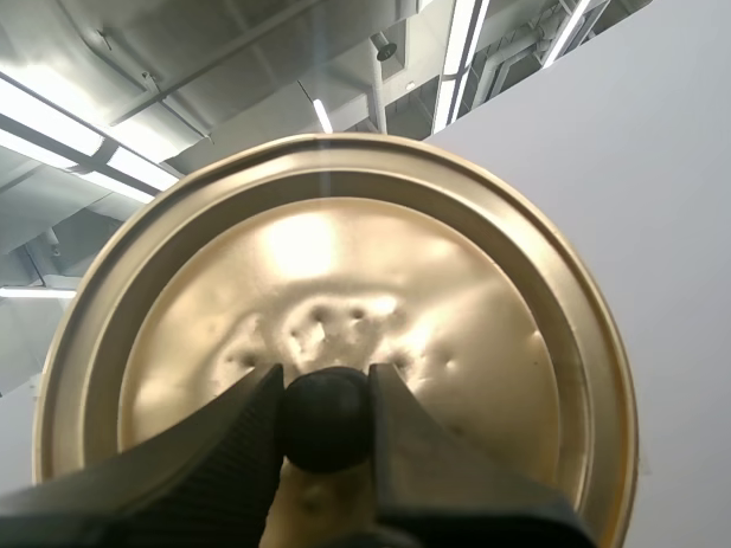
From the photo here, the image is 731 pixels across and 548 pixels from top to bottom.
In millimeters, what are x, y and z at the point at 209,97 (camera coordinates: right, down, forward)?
(-747, -844, 2205)

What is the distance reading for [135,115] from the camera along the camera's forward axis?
211.5 centimetres

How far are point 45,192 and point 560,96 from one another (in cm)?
255.3

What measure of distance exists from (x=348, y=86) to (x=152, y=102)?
1.140 metres

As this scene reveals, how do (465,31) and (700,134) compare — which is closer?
(700,134)

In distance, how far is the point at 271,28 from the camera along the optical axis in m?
1.979

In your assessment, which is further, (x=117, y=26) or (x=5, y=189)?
(x=5, y=189)

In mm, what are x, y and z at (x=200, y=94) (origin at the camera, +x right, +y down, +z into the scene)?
(-771, -844, 2161)

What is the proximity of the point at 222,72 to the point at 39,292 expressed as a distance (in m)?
1.931

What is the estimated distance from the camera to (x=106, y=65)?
1848mm

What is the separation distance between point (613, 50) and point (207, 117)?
213.9 centimetres

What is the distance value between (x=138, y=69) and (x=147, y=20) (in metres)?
0.239

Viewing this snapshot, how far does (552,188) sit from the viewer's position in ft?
1.656

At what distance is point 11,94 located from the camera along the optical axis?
82.8cm

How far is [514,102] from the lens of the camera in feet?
1.844

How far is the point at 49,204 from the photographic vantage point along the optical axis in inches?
94.18

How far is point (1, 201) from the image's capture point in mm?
2241

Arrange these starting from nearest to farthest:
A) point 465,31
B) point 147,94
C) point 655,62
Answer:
point 655,62 → point 465,31 → point 147,94

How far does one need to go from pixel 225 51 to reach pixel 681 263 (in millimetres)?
2032

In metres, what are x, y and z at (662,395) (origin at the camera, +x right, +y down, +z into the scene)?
(0.262, 0.108, 0.397)

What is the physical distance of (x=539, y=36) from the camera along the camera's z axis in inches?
132.38

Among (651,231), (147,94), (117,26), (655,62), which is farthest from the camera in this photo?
(147,94)

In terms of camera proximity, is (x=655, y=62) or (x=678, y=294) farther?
(x=655, y=62)
